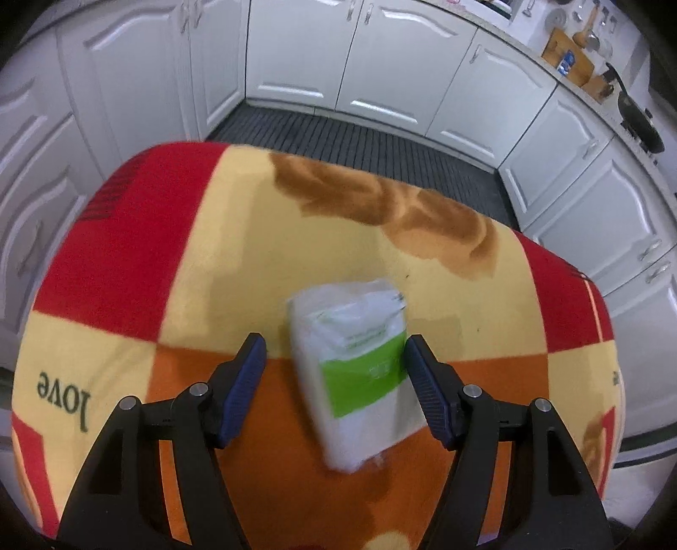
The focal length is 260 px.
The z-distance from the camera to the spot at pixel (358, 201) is 16.6 cm.
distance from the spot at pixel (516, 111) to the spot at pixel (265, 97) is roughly 121.2 cm
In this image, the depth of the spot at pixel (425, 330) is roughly 13.4 cm.
